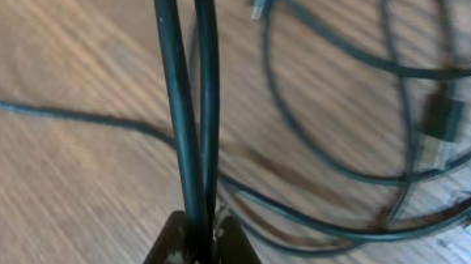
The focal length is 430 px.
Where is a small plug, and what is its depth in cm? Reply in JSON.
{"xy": [445, 109], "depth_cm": 18.3}
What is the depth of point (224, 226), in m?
0.084
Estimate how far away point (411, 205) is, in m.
0.189
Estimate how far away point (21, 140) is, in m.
0.273
